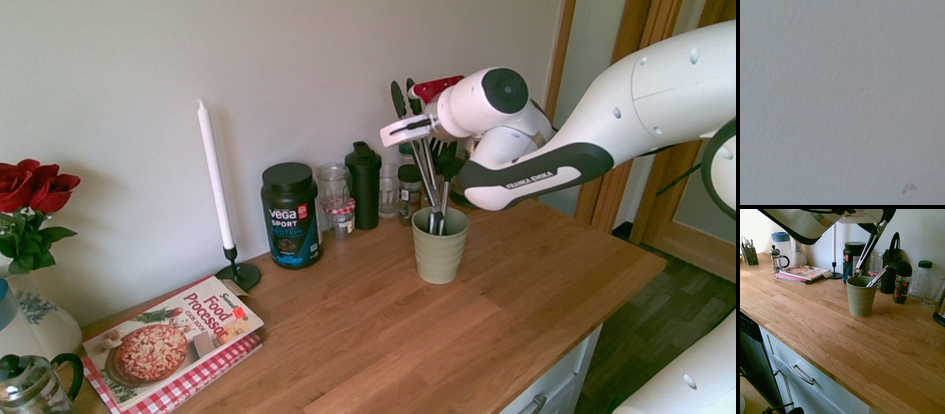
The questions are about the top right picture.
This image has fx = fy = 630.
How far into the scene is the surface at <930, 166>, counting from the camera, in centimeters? 36.7 cm
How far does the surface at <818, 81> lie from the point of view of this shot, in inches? 13.8 in
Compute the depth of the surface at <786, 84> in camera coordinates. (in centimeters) 35.1 cm
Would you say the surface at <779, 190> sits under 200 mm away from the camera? Nope
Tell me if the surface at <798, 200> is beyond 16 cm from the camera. Yep
